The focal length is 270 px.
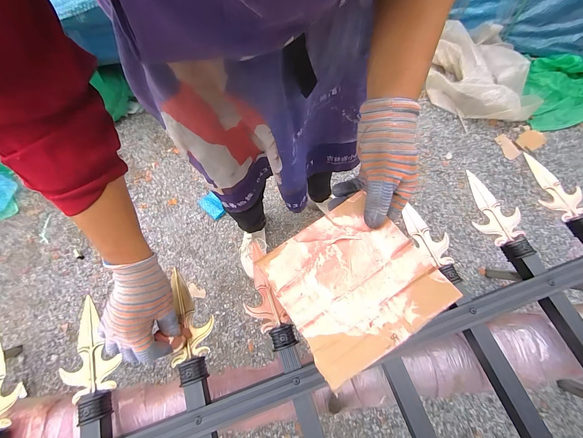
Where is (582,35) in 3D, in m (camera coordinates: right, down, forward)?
(1.294, -0.815, 1.213)

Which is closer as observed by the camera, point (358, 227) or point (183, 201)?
point (358, 227)

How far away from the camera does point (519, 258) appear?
44.3 centimetres

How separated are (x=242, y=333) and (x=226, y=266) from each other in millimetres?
255

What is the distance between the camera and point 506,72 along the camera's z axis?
1.260 metres

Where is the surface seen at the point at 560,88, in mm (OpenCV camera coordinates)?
(1213, -589, 1229)

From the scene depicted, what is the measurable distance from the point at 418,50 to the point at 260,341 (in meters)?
0.946

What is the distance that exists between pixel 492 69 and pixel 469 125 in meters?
0.310

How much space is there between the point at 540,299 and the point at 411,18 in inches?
17.57

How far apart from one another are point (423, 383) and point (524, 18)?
1.723m

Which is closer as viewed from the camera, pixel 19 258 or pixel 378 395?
pixel 378 395

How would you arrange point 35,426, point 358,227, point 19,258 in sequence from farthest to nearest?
point 19,258 → point 35,426 → point 358,227

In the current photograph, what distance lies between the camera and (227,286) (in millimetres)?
1039

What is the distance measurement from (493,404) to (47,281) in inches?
65.85

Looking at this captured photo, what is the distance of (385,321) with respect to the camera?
280 mm

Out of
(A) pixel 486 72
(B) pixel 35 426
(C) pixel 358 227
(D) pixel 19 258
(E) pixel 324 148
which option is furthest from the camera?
(A) pixel 486 72

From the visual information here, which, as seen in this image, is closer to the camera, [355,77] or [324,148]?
[355,77]

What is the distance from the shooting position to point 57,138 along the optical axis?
251mm

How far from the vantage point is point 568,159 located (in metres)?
1.261

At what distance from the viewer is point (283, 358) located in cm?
38.6

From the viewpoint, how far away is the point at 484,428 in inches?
35.48

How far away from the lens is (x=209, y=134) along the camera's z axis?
0.424m

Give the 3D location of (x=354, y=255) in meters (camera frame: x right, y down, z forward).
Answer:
(0.072, 0.041, 0.310)
